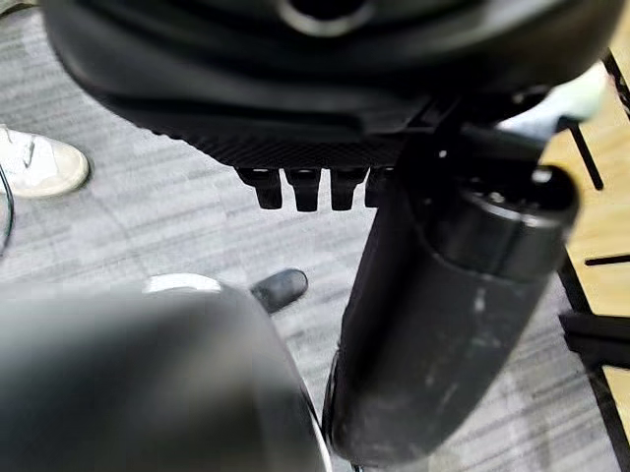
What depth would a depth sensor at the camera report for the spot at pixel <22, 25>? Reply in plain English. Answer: From the lens, the spot at pixel <22, 25> is about 24.2 in away.
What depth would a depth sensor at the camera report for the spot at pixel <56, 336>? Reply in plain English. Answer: From the lens, the spot at pixel <56, 336> is about 4.9 in away.
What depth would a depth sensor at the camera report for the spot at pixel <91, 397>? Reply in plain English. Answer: From the lens, the spot at pixel <91, 397> is about 3.4 in away.
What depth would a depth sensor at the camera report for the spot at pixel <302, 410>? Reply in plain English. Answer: From the lens, the spot at pixel <302, 410> is about 4.0 in away.
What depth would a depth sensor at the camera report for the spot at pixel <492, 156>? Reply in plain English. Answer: From the lens, the spot at pixel <492, 156> is about 2.0 in away.
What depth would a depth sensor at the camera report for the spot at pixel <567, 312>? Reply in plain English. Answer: From the lens, the spot at pixel <567, 312> is about 26.1 in away.
